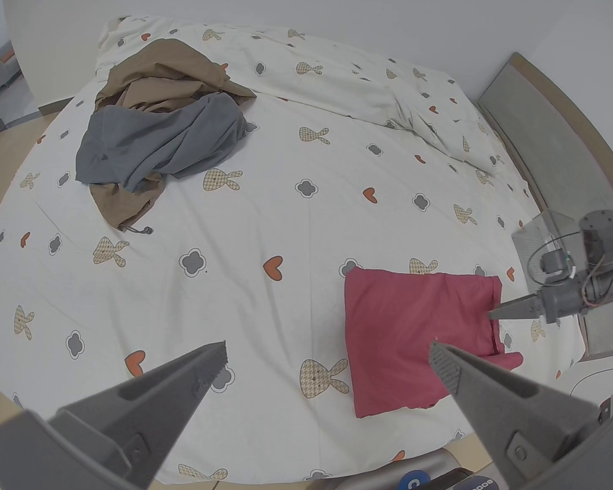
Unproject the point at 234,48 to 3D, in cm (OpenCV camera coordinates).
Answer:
(-26.5, -67.8, 58.1)

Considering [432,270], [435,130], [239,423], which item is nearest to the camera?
[239,423]

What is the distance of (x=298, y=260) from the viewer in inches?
15.13

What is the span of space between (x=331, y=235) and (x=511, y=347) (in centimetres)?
52.7

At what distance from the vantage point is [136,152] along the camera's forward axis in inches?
12.69

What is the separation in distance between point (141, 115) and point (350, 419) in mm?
614

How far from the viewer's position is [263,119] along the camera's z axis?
526 mm

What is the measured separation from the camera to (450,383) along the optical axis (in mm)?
67

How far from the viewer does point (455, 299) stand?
334 mm

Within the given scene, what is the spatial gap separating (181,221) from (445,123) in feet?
2.690

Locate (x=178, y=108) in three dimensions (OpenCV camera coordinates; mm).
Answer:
(-263, -272, 362)

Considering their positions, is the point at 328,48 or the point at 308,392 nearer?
the point at 308,392

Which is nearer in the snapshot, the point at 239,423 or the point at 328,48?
the point at 239,423

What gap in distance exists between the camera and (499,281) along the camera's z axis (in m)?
0.368

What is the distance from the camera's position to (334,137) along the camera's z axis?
0.540 m

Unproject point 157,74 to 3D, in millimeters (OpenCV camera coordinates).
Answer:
(-324, -356, 336)

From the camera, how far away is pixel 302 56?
60.8 cm

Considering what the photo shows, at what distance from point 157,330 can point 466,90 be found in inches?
66.73

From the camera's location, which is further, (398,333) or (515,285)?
(515,285)

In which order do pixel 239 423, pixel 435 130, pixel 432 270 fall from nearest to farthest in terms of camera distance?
pixel 239 423 → pixel 432 270 → pixel 435 130

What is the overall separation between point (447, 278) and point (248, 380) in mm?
383

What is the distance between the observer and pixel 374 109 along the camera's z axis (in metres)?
0.583

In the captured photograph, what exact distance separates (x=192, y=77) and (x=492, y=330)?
0.822 metres
